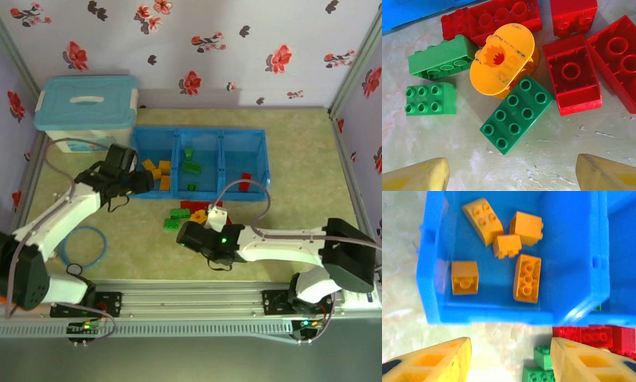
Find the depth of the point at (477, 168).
16.6 cm or so.
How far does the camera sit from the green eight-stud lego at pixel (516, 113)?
Looks like 14.0 cm.
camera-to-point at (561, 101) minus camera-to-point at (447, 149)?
Depth difference is -4.9 cm.
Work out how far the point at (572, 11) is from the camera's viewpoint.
It's roughly 12.5 cm from the lens.
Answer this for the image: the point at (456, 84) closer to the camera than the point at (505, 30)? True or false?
false
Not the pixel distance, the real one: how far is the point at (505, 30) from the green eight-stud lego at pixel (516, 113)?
6.8 cm or so.
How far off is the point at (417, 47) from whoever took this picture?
Somewhere near 20.6 cm.
